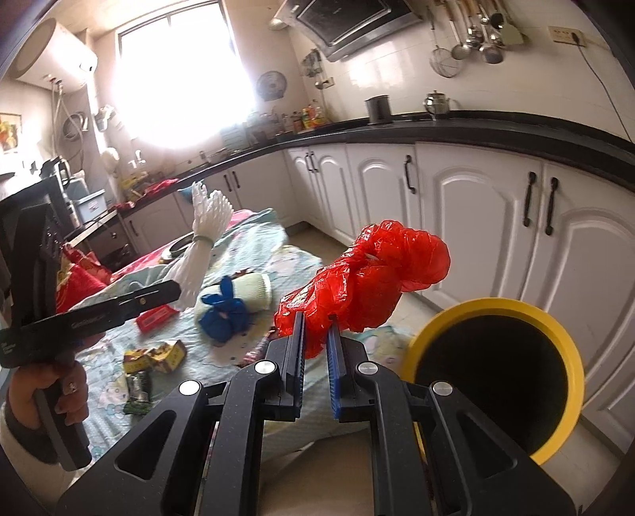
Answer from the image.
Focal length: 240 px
> Estimate the camera's range to the crumpled red plastic bag seen at column 369, row 278. In centimeters, please. Format: JSON
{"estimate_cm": 13.3}
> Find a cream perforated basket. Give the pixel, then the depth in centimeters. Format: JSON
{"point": null, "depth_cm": null}
> Find the yellow-rimmed bin. Give the pixel, then the depth in centimeters. Format: JSON
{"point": [492, 369], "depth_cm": 32.4}
